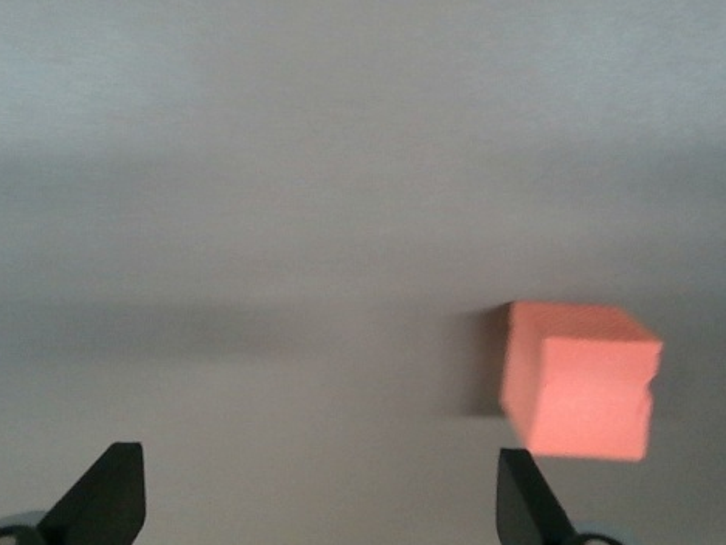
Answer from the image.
From the camera, how far is the spot at (x=658, y=496)?
Answer:
14.7 in
What's the z-distance of the spot at (x=556, y=256) from the camera?
Answer:
13.2 in
Of the spot at (x=181, y=37) and the spot at (x=301, y=383), which lies nearer to the camera?
Answer:
the spot at (x=181, y=37)
The spot at (x=414, y=133) and the spot at (x=44, y=452): which is further from the camera?
Answer:
the spot at (x=44, y=452)
From the camera, how far is the spot at (x=197, y=452)?
Answer:
14.5 in
Give the 3D distance separating the spot at (x=181, y=37) and the spot at (x=658, y=496).
Answer:
15.2 in
Now find how far the spot at (x=197, y=452) is from the spot at (x=414, y=133).
Answer:
9.1 in
